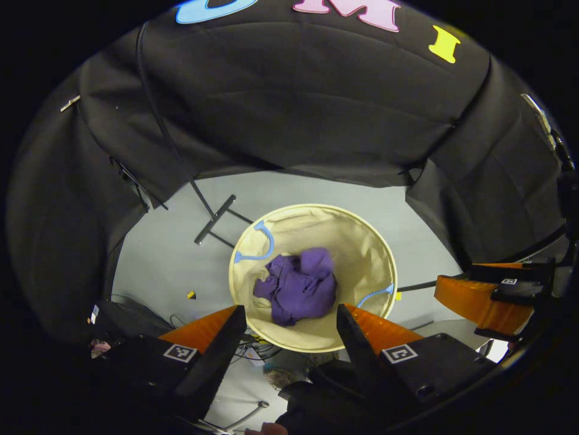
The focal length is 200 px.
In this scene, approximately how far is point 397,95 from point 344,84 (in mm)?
186

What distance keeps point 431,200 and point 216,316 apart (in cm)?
101.4

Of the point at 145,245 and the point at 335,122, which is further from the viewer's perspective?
the point at 145,245

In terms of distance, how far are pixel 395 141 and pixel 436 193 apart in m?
0.351

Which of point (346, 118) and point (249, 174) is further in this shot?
point (249, 174)

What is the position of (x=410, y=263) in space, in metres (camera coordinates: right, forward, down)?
(0.697, 0.925, 0.298)

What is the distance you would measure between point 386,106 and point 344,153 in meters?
0.292

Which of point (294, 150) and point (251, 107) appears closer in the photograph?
point (251, 107)

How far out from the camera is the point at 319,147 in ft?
2.354

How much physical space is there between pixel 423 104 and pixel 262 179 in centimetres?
83.9

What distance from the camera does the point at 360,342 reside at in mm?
84

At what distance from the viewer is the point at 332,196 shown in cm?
95.3

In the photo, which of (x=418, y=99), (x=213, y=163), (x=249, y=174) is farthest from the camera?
(x=249, y=174)

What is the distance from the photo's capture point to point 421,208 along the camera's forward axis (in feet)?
2.724

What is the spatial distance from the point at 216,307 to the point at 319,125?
89.3cm

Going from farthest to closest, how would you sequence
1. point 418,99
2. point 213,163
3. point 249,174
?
1. point 249,174
2. point 213,163
3. point 418,99

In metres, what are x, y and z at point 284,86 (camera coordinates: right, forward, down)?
(-0.016, 0.481, -0.475)

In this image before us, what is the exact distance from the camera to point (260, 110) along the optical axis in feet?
1.868

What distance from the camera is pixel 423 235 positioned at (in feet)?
3.233

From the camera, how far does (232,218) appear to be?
2.854 feet

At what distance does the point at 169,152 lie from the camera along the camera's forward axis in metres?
0.728

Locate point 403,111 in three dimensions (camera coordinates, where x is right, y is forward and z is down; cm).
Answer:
(39.5, 49.2, -42.5)

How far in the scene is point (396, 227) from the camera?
95.8cm
